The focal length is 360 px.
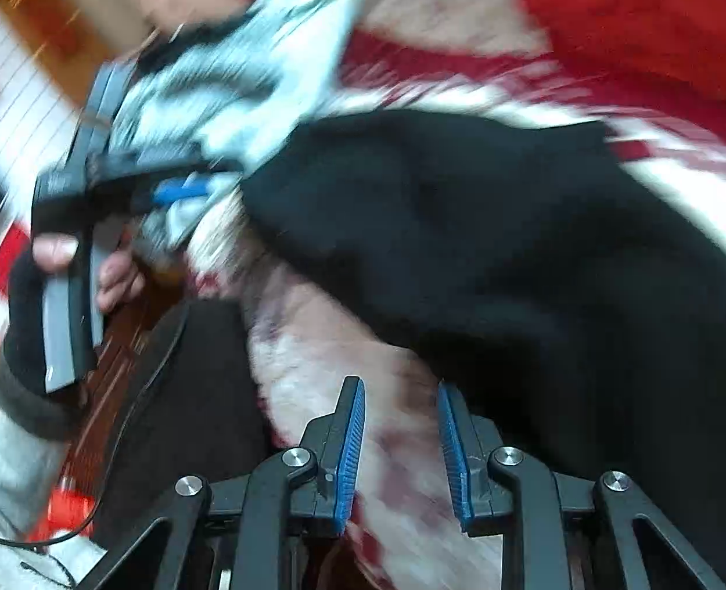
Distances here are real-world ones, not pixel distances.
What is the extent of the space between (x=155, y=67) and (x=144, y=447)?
0.51 meters

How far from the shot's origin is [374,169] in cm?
20.6

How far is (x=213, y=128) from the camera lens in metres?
0.40

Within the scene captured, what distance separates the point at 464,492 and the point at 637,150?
205mm

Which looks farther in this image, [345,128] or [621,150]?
[345,128]

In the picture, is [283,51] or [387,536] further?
[283,51]

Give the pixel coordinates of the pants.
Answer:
(537, 247)

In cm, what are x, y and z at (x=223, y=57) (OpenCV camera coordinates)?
(-19.5, -31.6, 37.6)

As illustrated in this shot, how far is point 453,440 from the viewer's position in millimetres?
85

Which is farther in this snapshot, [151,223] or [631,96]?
[151,223]

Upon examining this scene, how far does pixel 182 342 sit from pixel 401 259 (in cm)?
20.2

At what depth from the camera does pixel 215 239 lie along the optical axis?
36.8cm

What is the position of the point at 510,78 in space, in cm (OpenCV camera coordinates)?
(12.0, -18.5, 24.3)

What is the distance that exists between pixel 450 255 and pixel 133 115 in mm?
522

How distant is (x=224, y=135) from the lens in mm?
405

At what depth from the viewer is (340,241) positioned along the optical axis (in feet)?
0.58

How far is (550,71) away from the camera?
0.23 metres

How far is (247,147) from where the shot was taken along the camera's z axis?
1.376 ft
